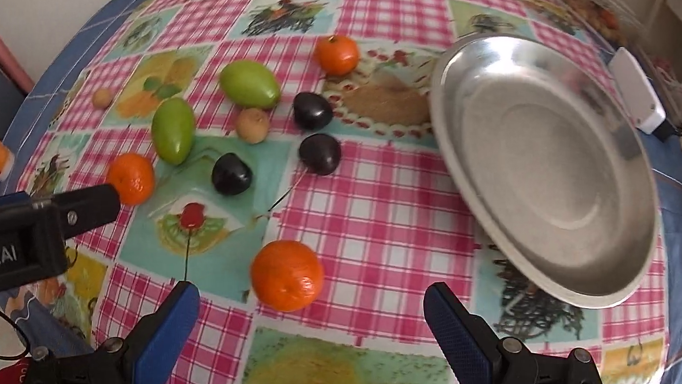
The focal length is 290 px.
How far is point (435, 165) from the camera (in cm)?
17.7
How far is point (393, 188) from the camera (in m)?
0.175
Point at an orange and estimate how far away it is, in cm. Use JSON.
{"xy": [286, 271], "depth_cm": 13.2}
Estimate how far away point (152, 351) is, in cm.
6.7
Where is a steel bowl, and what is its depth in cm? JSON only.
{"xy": [544, 158], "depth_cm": 16.5}
